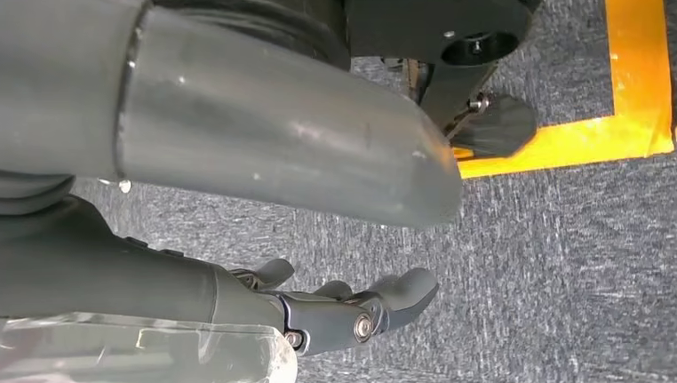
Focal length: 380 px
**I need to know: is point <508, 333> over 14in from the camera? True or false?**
true

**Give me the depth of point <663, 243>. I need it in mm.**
488mm

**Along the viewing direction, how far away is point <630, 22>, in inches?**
20.5in

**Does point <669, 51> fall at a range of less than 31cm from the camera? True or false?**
false

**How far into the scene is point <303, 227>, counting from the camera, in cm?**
78.9cm

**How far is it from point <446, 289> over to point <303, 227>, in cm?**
30.9cm

